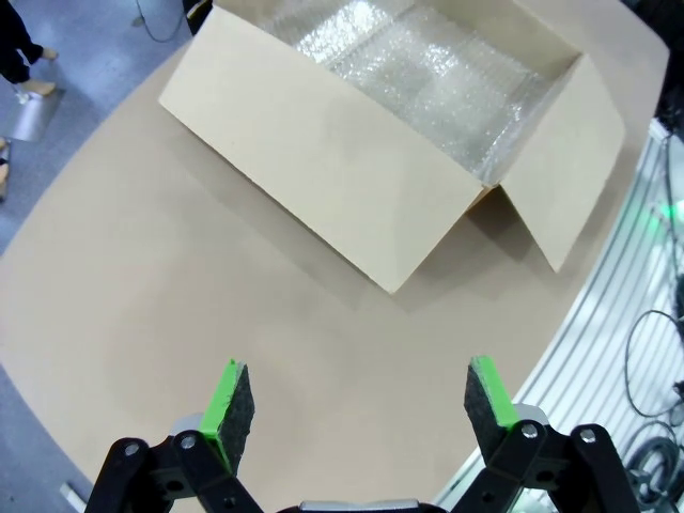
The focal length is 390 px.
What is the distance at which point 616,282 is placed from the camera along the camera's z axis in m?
0.558

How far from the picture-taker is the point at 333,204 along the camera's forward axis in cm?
34.8

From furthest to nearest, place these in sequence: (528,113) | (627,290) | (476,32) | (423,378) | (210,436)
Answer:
1. (627,290)
2. (476,32)
3. (528,113)
4. (423,378)
5. (210,436)

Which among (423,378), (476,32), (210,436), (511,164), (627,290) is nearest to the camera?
(210,436)

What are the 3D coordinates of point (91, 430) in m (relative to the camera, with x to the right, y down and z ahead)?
(-0.284, 0.190, 0.345)

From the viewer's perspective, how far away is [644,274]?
56.9 centimetres

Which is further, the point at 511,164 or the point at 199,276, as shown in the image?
the point at 199,276

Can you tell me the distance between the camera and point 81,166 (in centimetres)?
40.2

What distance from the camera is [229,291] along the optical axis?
1.263ft

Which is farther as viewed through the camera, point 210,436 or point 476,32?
point 476,32

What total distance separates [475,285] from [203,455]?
0.360 metres

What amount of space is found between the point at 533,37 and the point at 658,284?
1.727 feet

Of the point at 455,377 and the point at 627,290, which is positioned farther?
the point at 627,290

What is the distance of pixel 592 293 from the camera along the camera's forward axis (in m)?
0.551

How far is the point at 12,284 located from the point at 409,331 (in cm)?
49.6

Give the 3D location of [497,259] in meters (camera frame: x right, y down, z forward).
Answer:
(0.172, -0.004, 0.406)

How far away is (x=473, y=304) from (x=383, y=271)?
118mm

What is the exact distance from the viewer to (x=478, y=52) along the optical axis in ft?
1.468

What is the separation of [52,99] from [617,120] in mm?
2175

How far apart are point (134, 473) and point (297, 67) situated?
1.139ft

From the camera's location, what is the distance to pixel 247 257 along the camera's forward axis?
39.3cm

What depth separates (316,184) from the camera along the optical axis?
34.9 centimetres

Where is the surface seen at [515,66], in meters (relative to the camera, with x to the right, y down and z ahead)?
(0.238, -0.267, 0.446)
